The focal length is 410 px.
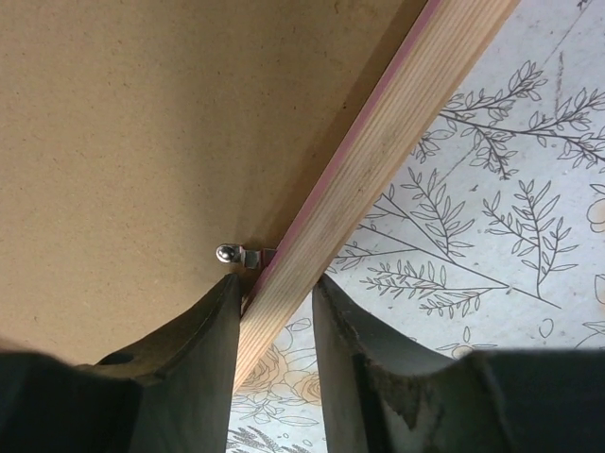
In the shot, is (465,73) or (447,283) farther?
(447,283)

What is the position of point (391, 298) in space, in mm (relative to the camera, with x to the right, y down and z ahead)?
(35, 29, 163)

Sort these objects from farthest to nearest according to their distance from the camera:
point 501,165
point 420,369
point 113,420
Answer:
point 501,165 → point 420,369 → point 113,420

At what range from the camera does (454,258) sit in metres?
0.152

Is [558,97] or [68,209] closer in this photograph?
[558,97]

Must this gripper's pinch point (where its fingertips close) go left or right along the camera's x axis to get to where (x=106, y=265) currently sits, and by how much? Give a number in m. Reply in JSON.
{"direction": "left", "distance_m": 0.066}

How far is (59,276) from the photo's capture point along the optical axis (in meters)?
0.157

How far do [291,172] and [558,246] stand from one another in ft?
0.320

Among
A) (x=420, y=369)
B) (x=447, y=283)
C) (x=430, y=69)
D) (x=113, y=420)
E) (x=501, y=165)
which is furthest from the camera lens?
(x=447, y=283)

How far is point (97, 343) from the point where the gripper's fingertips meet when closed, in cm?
9.1

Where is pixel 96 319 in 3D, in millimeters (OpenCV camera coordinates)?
(-88, 40, 168)

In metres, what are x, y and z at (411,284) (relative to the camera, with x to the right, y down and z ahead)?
(0.041, 0.022, 0.159)

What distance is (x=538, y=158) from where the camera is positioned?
0.130m

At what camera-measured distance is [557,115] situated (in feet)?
0.404

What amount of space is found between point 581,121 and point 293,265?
0.097 m

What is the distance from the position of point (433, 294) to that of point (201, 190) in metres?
0.096

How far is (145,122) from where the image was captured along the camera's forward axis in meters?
0.124

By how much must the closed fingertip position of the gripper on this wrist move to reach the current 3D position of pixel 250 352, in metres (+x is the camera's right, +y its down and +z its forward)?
(-0.011, 0.030, 0.011)

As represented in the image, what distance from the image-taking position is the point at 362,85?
4.61 inches

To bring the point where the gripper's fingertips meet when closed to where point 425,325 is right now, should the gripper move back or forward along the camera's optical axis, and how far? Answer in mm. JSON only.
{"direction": "forward", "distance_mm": 21}

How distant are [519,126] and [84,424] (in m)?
0.132

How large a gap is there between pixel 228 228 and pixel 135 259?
40mm

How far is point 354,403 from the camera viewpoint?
0.066 meters

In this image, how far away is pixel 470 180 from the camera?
0.135 metres

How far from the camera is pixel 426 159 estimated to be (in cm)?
13.1

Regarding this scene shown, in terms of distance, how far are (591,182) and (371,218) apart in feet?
0.227
